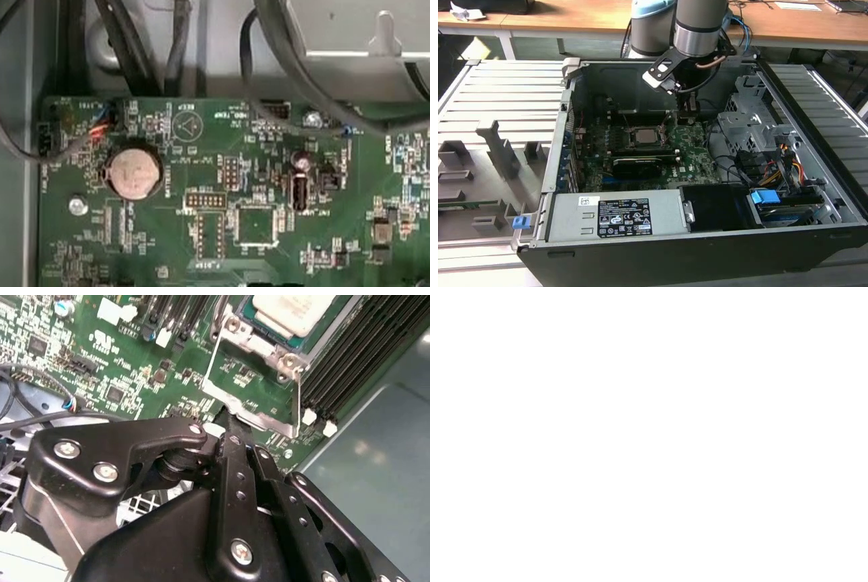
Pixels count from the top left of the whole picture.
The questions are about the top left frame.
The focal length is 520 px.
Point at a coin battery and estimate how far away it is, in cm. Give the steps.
Position in the image: (136, 174)
Edges: (104, 172), (162, 172)
Apparent span = 162 − 104 = 58 px
Physical span ≈ 2.3 cm
Distance = focal length × physical span ÷ apparent span = 520 × 2.3 ÷ 58 = 20.6 cm
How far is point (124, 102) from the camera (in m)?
0.210
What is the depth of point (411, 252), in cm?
20.8
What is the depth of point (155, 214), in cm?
21.0
